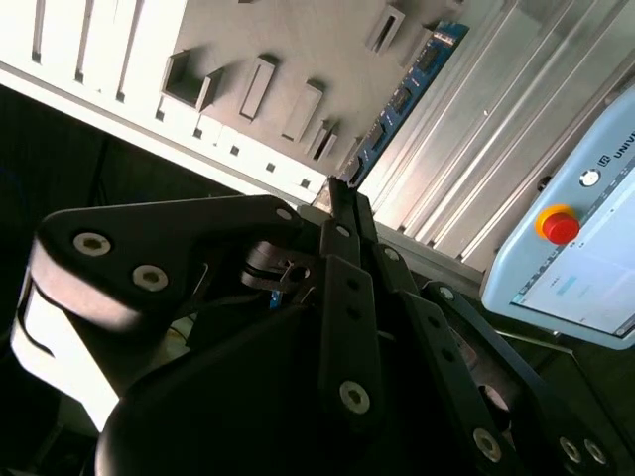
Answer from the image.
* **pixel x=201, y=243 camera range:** 9 cm.
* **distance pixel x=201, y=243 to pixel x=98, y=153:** 138 cm.
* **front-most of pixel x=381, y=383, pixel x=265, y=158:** Pixel x=381, y=383.
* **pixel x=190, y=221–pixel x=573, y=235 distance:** 38 cm.
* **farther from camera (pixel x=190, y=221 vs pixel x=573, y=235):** Pixel x=573, y=235.
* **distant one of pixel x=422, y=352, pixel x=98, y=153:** Pixel x=98, y=153.
